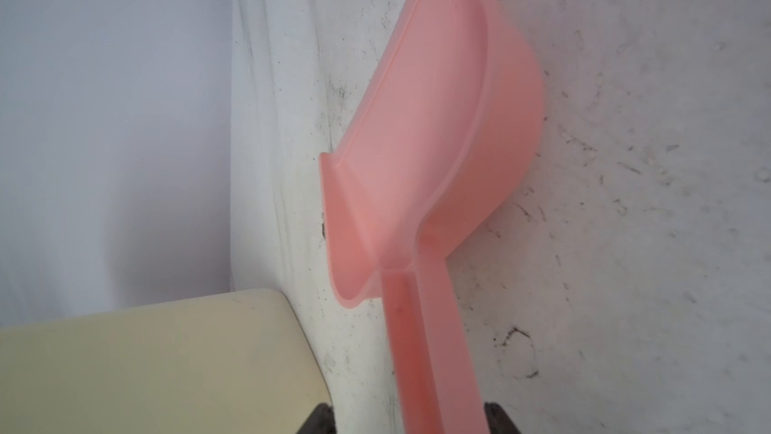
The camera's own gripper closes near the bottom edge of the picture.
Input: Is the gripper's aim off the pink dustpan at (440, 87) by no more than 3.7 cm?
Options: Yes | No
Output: No
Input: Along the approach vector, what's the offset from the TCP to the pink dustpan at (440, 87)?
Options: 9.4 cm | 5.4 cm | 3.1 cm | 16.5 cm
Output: 9.4 cm
